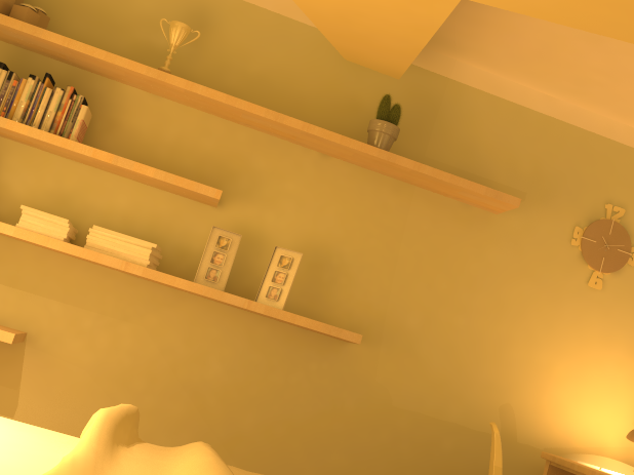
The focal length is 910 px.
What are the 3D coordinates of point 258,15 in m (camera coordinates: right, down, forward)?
(-0.27, -1.04, 4.27)

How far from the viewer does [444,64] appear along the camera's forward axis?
4.38m

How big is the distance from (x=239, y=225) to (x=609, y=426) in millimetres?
2034

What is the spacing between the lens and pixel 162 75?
387 centimetres

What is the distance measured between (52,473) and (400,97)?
2820 mm

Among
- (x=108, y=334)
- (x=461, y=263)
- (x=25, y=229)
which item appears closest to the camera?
(x=25, y=229)

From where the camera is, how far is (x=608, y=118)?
14.7ft

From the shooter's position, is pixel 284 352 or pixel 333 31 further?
pixel 284 352

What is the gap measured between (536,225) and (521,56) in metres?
0.83

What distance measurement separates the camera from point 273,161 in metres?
4.22

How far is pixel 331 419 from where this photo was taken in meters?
4.16

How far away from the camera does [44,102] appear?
3845 mm

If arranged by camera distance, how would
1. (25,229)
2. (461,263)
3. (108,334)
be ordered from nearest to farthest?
1. (25,229)
2. (108,334)
3. (461,263)

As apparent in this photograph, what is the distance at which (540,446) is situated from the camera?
430 cm

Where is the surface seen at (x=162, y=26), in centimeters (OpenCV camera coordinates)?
(-70, -96, 419)

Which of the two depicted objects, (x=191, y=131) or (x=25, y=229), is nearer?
(x=25, y=229)

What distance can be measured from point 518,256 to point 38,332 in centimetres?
221

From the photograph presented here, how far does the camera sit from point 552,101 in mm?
4457

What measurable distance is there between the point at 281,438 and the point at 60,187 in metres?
1.47

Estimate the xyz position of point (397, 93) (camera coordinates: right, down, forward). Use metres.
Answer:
(0.39, -0.69, 4.33)

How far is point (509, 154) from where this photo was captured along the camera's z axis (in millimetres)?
4397

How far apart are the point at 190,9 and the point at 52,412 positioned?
188cm

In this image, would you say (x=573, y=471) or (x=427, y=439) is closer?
(x=573, y=471)
